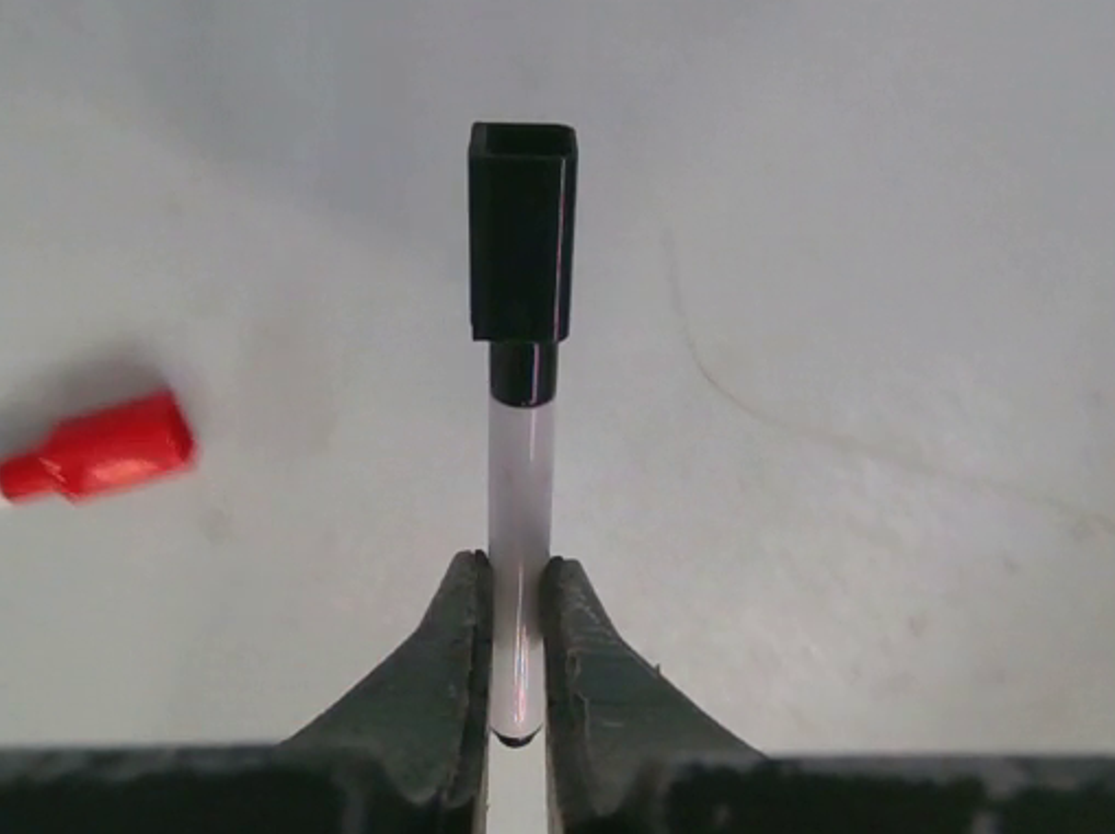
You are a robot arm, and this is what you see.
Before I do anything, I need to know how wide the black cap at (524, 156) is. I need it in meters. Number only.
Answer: 0.011
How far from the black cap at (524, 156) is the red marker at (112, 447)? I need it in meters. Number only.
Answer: 0.105
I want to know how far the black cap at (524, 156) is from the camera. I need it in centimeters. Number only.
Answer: 9.9
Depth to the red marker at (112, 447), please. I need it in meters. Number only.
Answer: 0.167
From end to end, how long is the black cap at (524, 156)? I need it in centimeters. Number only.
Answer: 3.3
